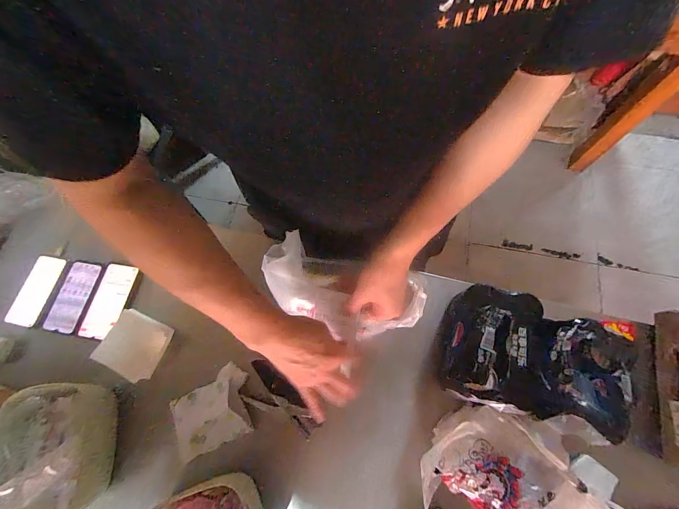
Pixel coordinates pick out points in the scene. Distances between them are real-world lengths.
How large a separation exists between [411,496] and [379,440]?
3.83 inches

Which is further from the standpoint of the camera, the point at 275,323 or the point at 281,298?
the point at 281,298

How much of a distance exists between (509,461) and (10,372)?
90.2cm

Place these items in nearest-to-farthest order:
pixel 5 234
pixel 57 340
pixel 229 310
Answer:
pixel 229 310 → pixel 57 340 → pixel 5 234

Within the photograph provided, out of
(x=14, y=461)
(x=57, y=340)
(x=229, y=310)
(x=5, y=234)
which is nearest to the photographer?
(x=229, y=310)

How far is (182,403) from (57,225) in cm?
53.8

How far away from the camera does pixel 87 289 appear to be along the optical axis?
646mm

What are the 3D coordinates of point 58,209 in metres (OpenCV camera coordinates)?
(-0.686, -0.109, 0.747)

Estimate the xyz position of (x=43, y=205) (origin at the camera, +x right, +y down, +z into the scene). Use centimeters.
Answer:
(-74.9, -12.4, 77.3)

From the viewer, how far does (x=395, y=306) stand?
0.447 meters

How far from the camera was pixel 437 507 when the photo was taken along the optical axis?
503 mm

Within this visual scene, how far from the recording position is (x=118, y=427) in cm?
55.0

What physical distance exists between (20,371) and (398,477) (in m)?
0.743

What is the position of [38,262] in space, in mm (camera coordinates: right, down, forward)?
(-654, 18, 666)

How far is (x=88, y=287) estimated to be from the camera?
2.126 feet

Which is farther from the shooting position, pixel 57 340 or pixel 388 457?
pixel 57 340

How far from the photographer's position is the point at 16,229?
72.2 centimetres

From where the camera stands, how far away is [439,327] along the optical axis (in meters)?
0.628

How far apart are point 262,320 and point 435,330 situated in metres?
0.380

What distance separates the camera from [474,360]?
0.489m

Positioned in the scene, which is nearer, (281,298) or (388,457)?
(281,298)

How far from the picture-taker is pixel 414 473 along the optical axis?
0.551 m

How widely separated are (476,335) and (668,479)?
1.420ft
